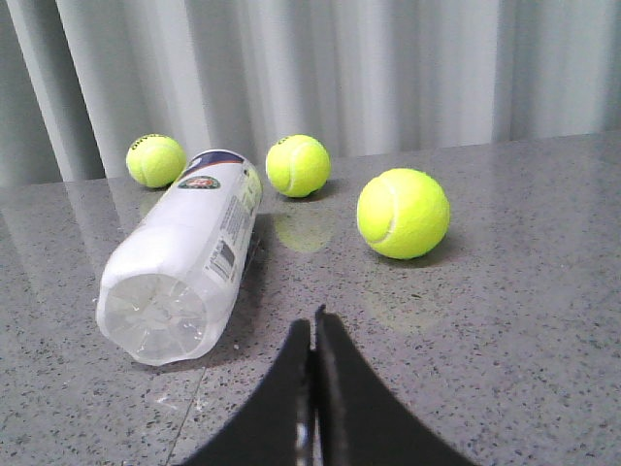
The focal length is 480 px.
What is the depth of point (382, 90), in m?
0.635
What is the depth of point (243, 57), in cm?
65.6
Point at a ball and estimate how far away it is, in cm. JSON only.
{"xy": [403, 213], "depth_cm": 32.5}
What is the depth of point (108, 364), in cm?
28.1
